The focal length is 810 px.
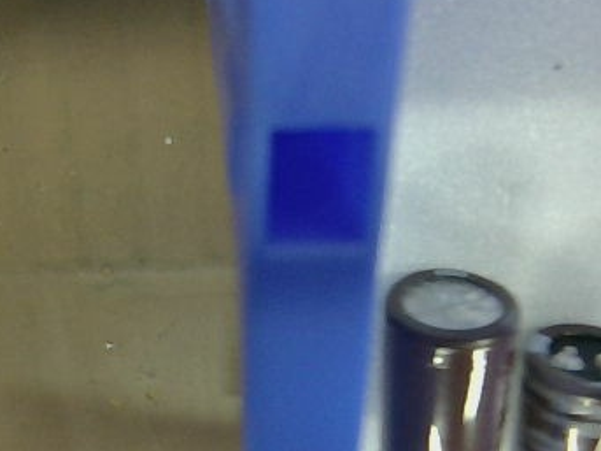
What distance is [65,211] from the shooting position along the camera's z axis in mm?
250

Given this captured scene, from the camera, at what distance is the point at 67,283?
0.261m

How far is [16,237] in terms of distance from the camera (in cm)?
25.3

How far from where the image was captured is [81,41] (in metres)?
0.230

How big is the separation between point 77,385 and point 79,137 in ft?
0.301

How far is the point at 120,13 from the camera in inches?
8.96

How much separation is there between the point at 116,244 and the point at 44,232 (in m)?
0.023

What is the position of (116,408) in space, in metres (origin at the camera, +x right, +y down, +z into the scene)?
(-0.066, 0.066, 0.284)

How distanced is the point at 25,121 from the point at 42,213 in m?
0.030

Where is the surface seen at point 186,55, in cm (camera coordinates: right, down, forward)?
(-3.3, -4.9, 23.4)

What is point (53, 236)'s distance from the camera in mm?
253

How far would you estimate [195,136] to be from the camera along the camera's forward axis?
0.801 ft

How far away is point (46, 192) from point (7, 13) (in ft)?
0.177

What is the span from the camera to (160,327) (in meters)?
0.271

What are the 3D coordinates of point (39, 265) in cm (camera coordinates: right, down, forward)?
(-8.5, 1.3, 25.7)

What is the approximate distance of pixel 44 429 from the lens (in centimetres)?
28.5

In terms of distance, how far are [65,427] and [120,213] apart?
0.292 ft

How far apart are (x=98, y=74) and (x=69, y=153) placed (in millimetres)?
26
